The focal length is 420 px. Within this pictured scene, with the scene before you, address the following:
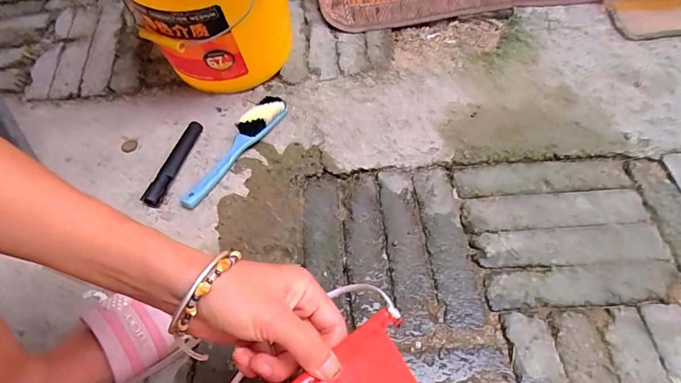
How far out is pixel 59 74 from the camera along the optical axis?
76.5 centimetres

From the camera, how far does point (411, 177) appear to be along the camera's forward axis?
23.58 inches

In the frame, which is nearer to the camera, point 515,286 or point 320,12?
point 515,286

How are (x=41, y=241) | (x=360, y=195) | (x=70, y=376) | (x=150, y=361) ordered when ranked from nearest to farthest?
(x=41, y=241), (x=70, y=376), (x=150, y=361), (x=360, y=195)

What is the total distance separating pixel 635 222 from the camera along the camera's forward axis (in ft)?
1.798

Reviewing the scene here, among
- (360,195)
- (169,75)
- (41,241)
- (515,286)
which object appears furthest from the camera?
(169,75)

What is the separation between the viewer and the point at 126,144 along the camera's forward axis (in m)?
0.668

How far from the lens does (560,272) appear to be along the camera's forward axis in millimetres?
517

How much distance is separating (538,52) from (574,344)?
51.0cm

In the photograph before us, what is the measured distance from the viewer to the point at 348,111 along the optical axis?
2.253 ft

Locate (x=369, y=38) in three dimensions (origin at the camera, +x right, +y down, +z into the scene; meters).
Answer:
(0.054, -0.284, 0.770)

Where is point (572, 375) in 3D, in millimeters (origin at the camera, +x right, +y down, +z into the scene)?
(249, 198, 446)

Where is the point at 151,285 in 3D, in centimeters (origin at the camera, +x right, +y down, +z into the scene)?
(-11.9, 5.9, 26.2)

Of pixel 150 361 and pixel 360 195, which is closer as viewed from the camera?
pixel 150 361

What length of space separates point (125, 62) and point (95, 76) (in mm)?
58

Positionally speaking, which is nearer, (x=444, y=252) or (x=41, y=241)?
(x=41, y=241)

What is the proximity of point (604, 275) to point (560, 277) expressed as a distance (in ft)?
0.169

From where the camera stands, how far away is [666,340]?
1.519 ft

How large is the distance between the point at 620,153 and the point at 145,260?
636 mm

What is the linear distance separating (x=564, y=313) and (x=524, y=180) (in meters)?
0.190

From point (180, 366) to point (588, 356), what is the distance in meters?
0.450

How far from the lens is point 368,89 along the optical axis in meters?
0.710

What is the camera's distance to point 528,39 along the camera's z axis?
0.759m
